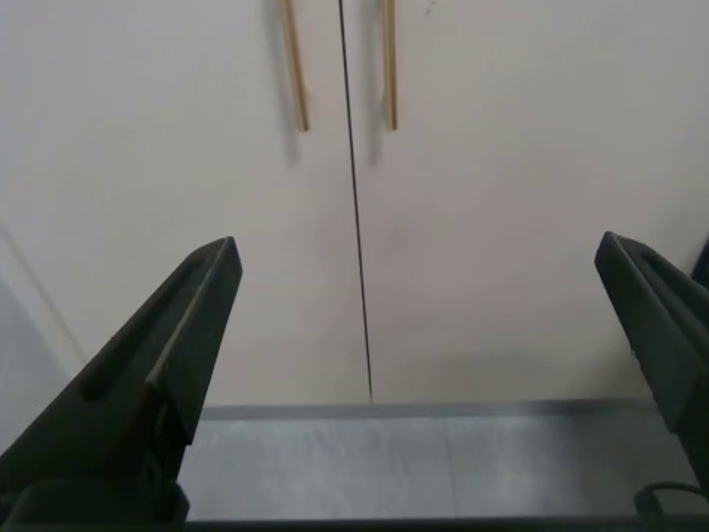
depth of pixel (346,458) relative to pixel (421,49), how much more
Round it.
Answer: Roughly 40 centimeters.
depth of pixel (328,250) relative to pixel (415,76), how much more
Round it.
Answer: Roughly 13 centimeters.
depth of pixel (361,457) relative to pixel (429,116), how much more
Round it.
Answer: Roughly 36 centimeters.
